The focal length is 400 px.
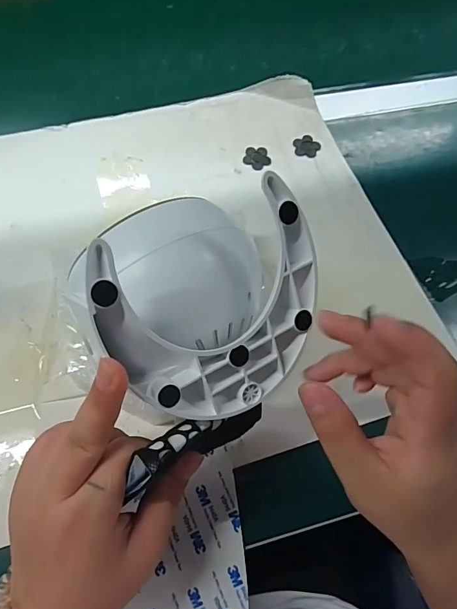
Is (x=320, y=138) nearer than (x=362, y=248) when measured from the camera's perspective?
No

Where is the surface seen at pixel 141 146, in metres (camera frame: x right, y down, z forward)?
(-0.084, -0.148, 0.392)

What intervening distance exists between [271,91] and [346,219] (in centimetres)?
16.4

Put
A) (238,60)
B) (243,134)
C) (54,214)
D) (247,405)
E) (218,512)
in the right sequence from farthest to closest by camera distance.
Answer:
(238,60)
(243,134)
(54,214)
(218,512)
(247,405)

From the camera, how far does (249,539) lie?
0.246 meters

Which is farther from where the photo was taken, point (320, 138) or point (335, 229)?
point (320, 138)

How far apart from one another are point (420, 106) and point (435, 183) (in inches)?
4.20

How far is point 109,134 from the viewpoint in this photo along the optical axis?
0.395 metres

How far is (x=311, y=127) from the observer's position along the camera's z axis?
428 mm

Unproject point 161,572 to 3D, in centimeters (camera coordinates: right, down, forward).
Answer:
(-4.2, 16.5, 23.0)

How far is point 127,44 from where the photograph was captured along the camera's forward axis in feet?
1.508

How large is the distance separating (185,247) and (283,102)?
0.301 m

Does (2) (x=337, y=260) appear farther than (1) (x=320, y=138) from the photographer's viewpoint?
No

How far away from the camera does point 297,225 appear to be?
0.682 feet

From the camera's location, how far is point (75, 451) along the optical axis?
168 millimetres

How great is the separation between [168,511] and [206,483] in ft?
0.222

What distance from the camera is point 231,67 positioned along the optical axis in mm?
473

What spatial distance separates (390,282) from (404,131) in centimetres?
18.9

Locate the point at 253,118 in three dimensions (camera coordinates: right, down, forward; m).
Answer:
(0.022, -0.182, 0.424)

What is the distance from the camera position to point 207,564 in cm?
23.6

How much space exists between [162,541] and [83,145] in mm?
349

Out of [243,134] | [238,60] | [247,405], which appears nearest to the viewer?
[247,405]

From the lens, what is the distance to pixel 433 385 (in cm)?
16.9
